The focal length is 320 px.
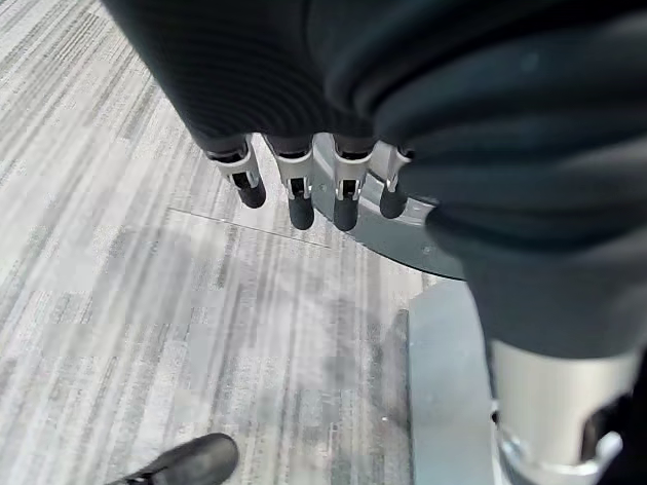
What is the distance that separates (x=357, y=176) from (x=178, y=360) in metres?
0.405

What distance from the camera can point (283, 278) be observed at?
1.761 feet

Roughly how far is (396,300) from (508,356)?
0.520 metres

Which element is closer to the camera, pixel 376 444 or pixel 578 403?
pixel 578 403

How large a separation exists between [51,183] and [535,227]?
0.636 m

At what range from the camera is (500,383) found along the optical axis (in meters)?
0.080

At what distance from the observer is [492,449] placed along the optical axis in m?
0.314

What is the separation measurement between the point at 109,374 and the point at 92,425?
2.33 inches

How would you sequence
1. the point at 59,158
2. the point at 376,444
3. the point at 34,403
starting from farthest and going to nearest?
the point at 59,158
the point at 376,444
the point at 34,403

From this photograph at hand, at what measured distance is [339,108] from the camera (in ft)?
0.238

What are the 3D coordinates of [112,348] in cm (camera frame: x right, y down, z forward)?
(-27.8, 14.1, 42.3)

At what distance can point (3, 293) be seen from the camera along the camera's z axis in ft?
1.369

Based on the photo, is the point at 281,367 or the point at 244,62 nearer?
the point at 244,62

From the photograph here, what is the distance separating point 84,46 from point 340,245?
0.615 metres

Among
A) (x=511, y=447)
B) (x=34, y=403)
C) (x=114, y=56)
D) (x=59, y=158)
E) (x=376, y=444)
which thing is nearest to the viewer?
(x=511, y=447)

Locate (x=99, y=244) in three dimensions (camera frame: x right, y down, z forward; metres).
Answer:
(-0.328, 0.003, 0.478)

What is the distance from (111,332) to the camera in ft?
1.415

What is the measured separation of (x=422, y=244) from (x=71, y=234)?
0.489 m

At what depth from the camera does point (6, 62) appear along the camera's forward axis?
568mm

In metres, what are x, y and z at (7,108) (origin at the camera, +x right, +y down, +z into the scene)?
(-0.506, -0.215, 0.531)

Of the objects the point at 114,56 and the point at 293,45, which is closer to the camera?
the point at 293,45

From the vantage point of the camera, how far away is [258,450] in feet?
1.355

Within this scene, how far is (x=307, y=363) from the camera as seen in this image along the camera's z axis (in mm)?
482
